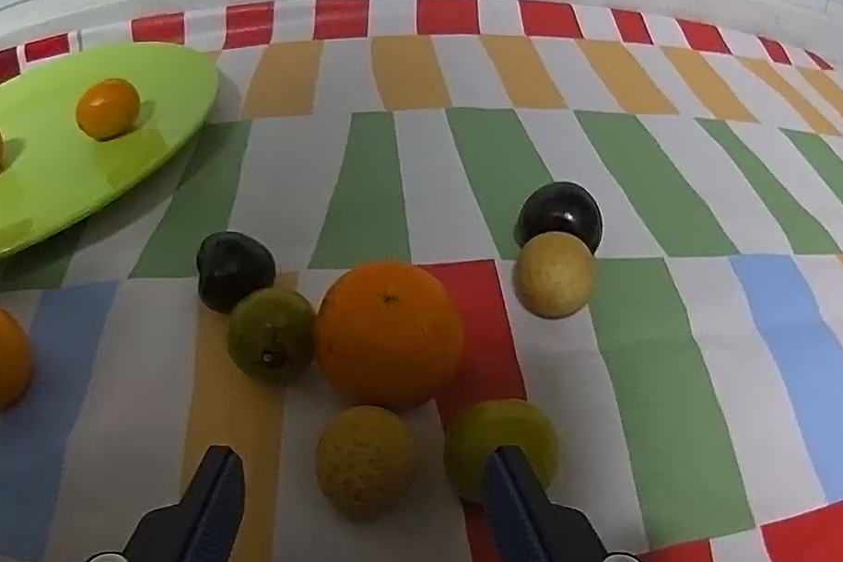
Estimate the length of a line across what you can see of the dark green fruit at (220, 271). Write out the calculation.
Actual span ≈ 2.5 cm
Edge pixels: (198, 287), (262, 245)
Apparent span = √((262 − 198)² + (287 − 245)²) = 77 px
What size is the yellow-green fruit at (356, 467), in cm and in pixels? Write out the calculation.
Actual span ≈ 2.6 cm
Edge pixels: (327, 498), (403, 421)
Apparent span = √((403 − 327)² + (498 − 421)²) = 108 px
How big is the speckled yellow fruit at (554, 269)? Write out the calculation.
Actual span ≈ 2.8 cm
Edge pixels: (548, 317), (560, 231)
Apparent span = √((560 − 548)² + (317 − 231)²) = 87 px
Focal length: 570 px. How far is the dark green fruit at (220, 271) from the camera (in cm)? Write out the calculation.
Distance from the camera = focal length × actual span ÷ apparent span = 570 × 2.5 ÷ 77 = 18.5 cm
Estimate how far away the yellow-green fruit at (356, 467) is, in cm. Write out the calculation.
Distance from the camera = focal length × actual span ÷ apparent span = 570 × 2.6 ÷ 108 = 13.7 cm
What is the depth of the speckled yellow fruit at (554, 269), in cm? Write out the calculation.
Distance from the camera = focal length × actual span ÷ apparent span = 570 × 2.8 ÷ 87 = 18.3 cm
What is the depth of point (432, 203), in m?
0.225
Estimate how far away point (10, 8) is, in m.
0.347
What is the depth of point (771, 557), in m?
0.117
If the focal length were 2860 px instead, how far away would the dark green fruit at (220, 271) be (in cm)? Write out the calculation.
Distance from the camera = focal length × actual span ÷ apparent span = 2860 × 2.5 ÷ 77 = 92.9 cm
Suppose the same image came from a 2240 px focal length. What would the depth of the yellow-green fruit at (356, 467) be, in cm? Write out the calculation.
Distance from the camera = focal length × actual span ÷ apparent span = 2240 × 2.6 ÷ 108 = 53.9 cm
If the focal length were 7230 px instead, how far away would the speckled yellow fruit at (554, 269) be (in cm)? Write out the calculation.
Distance from the camera = focal length × actual span ÷ apparent span = 7230 × 2.8 ÷ 87 = 232.7 cm
